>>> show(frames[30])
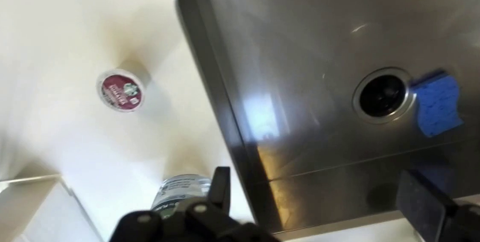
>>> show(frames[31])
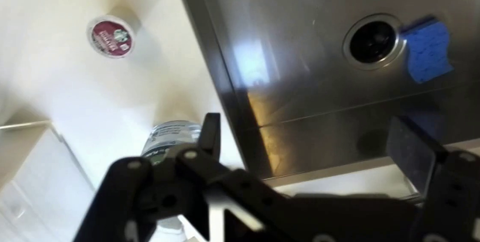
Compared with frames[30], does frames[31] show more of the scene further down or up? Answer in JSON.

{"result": "down"}

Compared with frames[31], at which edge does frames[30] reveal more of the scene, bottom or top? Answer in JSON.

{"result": "top"}

